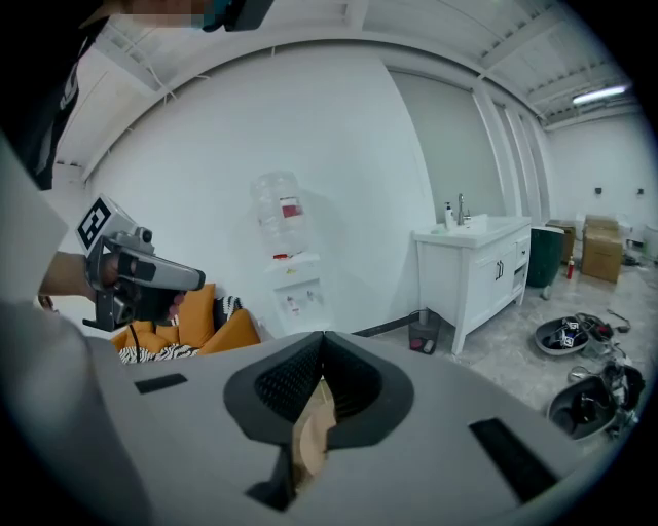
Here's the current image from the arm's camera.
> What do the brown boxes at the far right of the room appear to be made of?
Cardboard
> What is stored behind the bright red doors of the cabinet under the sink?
The cabinet doors are white, and they're closed.
> Based on this photo, what's the distance between the small bin at pixel (x=422, y=334) and the spot at (x=367, y=234)?
Approx. 32.4 inches.
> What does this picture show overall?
A wide-angle view from a gripper in a white-walled room with a water dispenser, a sink unit, orange cushions, boxes and tubs of equipment on the floor, and a person's hand holding another gripper-like device at the left.
> closest to cam between the small bin at pixel (x=422, y=334) and the spot at (x=295, y=211)?
The spot at (x=295, y=211).
